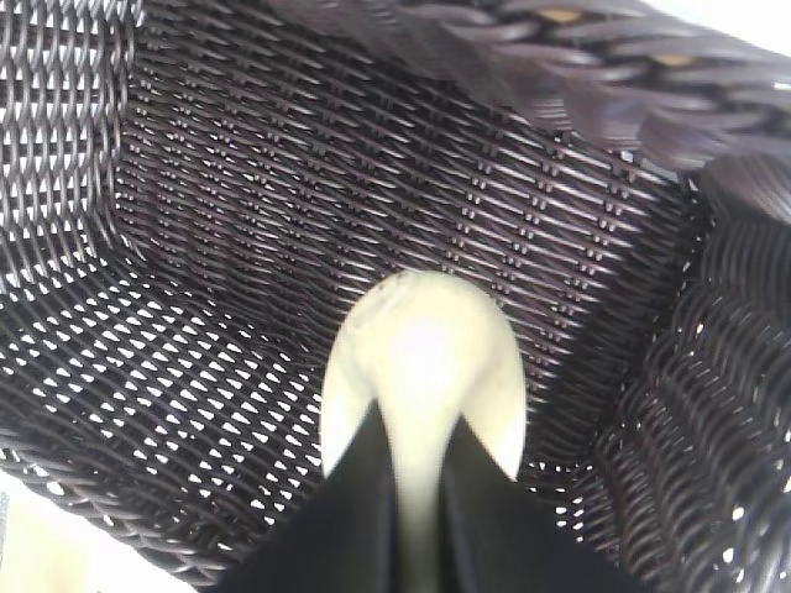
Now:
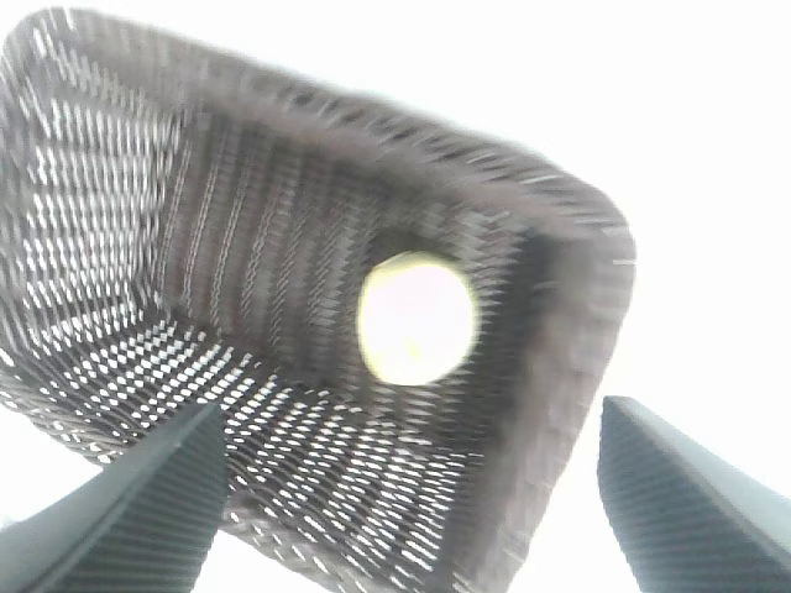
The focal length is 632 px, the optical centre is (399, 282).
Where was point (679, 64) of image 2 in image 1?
out of view
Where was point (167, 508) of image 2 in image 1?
on the gripper
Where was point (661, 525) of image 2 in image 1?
on the gripper
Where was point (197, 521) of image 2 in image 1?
on the gripper
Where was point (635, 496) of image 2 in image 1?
on the gripper
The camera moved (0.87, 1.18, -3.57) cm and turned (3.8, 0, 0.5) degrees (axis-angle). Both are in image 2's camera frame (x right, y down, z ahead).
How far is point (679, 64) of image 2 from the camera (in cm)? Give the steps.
Match in image 1: out of view, so can't triangulate
Depth by eye ≈ 22.3 cm
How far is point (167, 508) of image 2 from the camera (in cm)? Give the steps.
Match in image 1: it moves with the camera, so can't triangulate
Depth by eye ≈ 9.7 cm
